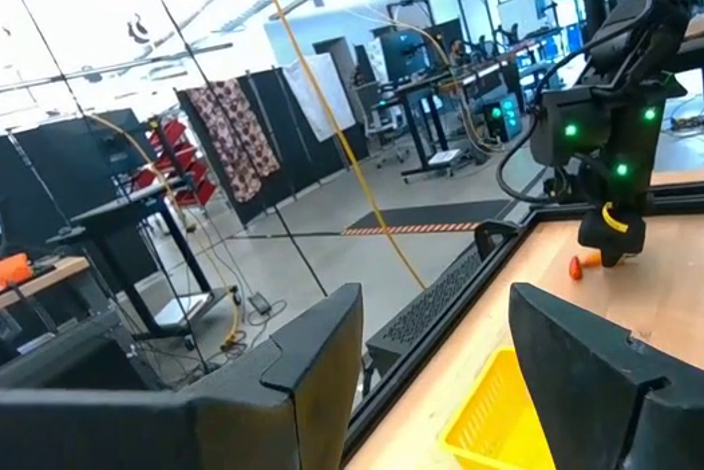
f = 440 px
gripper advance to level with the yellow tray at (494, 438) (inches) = 6.6
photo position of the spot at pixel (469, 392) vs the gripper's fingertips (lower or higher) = lower
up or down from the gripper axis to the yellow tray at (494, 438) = down
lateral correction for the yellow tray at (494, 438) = right
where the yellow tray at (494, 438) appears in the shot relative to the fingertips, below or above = below
